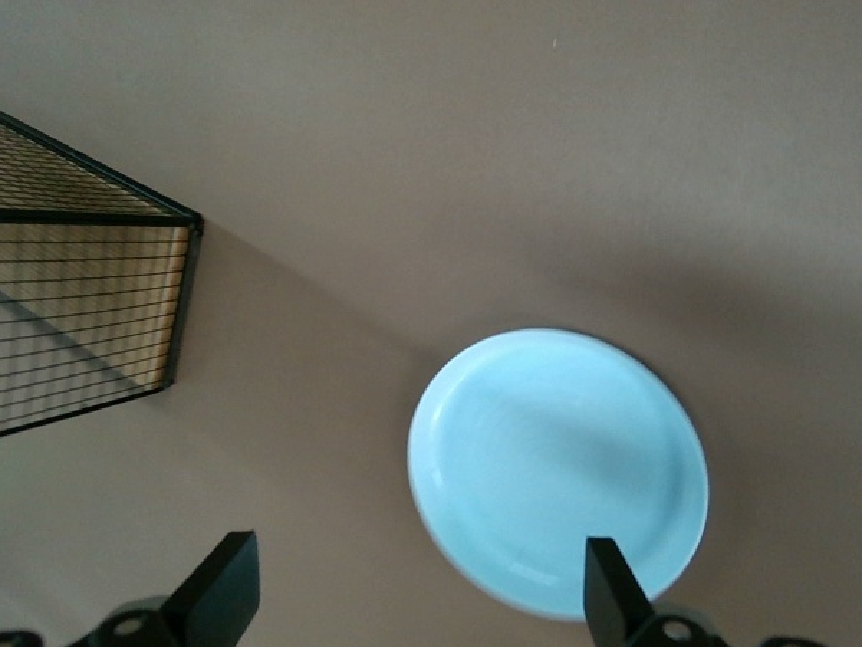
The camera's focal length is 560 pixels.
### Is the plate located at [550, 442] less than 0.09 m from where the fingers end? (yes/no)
no

